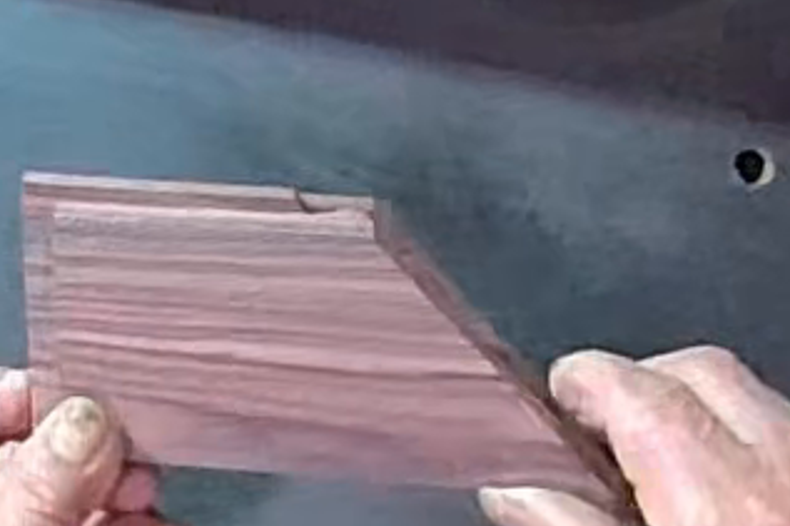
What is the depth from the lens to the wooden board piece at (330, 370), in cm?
37.0
